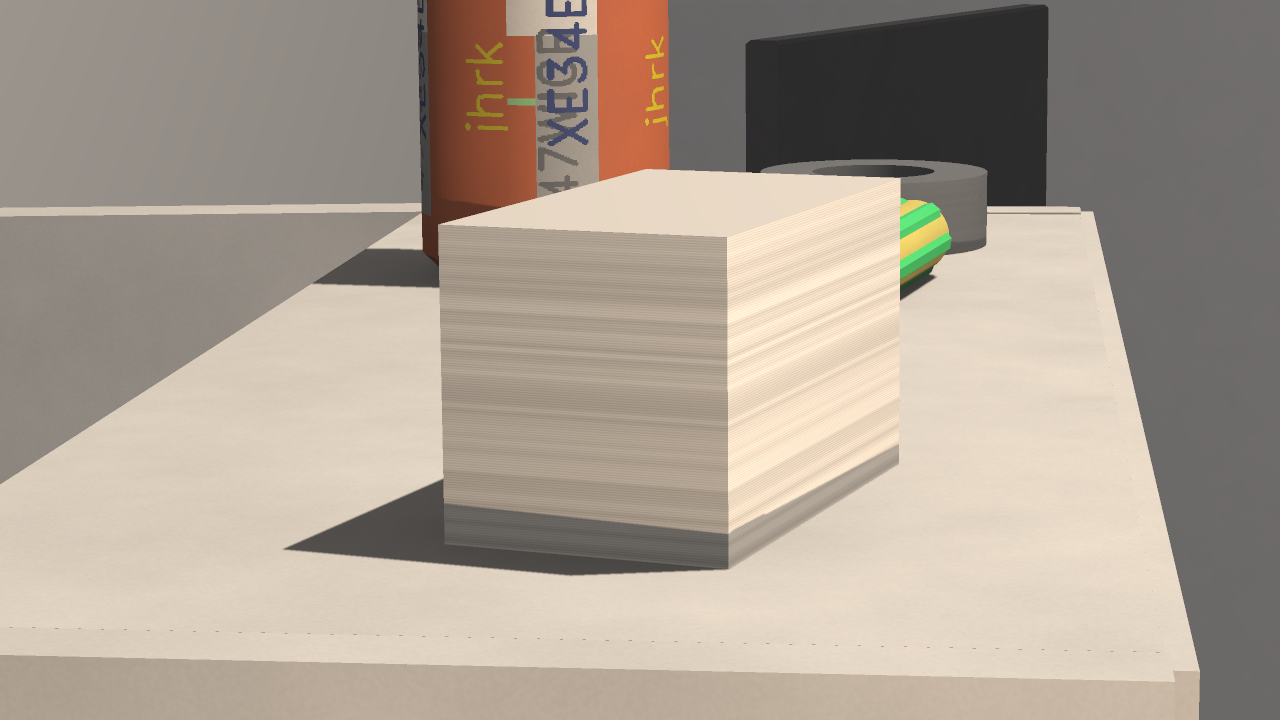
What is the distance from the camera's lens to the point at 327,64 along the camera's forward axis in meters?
3.873

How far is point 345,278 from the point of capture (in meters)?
0.745

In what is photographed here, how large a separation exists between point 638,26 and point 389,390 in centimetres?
16.3

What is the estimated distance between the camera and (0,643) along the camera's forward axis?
15.96 inches

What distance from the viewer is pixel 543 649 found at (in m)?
0.400

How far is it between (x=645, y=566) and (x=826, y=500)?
0.048m

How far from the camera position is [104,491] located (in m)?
0.502

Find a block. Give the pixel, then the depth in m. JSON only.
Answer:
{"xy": [668, 362], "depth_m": 0.443}

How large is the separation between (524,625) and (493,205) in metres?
0.316

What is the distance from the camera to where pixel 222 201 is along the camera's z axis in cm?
372.3

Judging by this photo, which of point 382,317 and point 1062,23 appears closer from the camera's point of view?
point 382,317

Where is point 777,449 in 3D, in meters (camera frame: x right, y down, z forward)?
(0.021, 0.014, 0.461)

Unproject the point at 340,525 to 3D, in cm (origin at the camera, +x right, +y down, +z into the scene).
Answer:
(-4.7, 2.6, 47.6)

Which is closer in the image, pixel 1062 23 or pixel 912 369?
pixel 912 369

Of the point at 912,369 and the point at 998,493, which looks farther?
the point at 912,369

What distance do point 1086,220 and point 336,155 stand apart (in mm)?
3110

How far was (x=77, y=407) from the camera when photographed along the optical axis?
0.895 meters

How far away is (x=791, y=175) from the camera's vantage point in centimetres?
51.6
